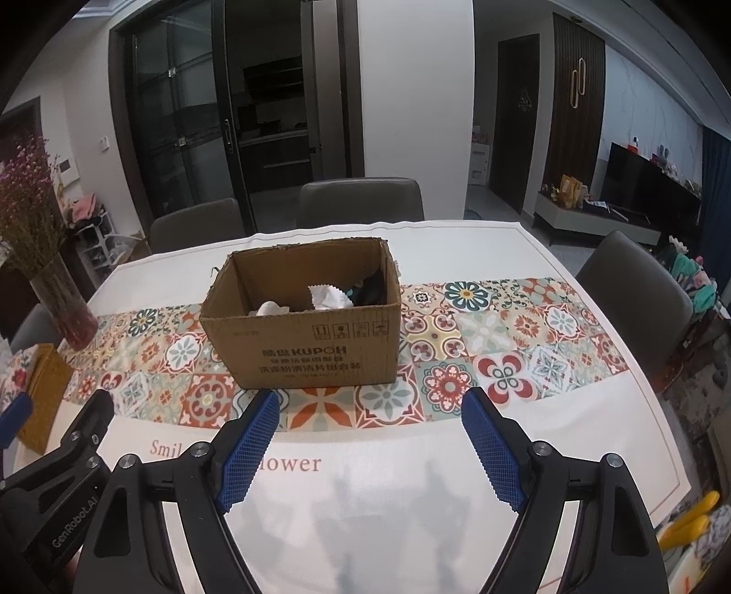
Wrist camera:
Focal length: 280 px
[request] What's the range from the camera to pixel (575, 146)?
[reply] roughly 70.6 inches
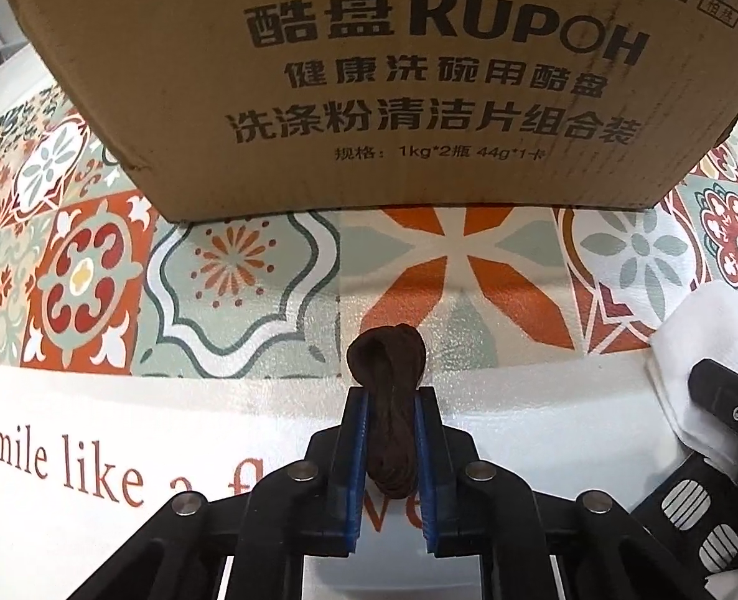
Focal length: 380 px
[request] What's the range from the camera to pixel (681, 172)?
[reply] roughly 4.5 inches
